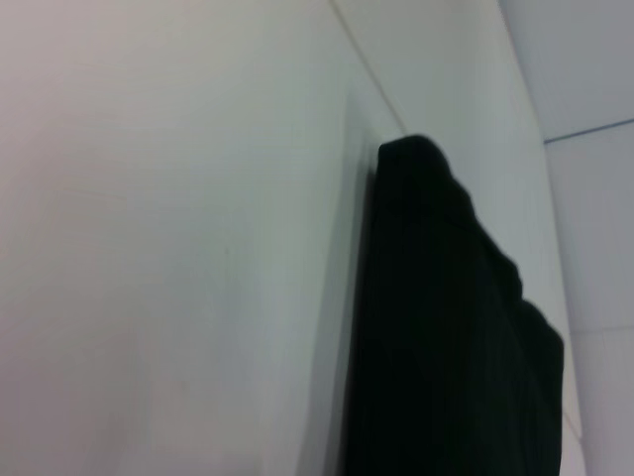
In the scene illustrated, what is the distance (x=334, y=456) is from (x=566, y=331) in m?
0.747

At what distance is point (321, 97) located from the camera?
276 millimetres

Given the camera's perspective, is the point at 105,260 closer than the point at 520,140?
Yes

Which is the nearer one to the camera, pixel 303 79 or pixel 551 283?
pixel 303 79

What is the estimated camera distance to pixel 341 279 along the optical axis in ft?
0.841

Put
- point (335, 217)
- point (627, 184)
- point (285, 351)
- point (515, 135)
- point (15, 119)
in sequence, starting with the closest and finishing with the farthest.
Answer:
point (15, 119)
point (285, 351)
point (335, 217)
point (515, 135)
point (627, 184)

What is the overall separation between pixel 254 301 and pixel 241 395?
3.0 centimetres

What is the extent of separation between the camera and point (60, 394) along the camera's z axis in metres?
0.128

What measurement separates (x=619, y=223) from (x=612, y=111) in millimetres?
200

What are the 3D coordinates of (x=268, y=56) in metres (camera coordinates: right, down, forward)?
(-0.016, -0.073, 0.239)

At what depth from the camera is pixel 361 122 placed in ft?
1.034

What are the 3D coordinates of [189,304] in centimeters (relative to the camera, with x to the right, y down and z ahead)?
(-3.3, 1.7, 16.7)

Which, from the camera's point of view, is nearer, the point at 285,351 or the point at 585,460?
the point at 285,351

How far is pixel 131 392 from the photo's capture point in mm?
142

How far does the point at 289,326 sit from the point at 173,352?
6.0cm

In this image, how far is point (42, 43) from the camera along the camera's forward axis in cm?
14.2

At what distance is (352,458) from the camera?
0.745 ft

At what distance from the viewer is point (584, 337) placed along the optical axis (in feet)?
2.953

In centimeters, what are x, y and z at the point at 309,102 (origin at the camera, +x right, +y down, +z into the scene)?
(0.0, -6.1, 26.4)

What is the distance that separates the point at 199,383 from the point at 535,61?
3.170 feet

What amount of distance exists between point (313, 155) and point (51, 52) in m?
0.128

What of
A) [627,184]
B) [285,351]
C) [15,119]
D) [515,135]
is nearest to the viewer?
[15,119]

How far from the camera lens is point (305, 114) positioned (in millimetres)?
257
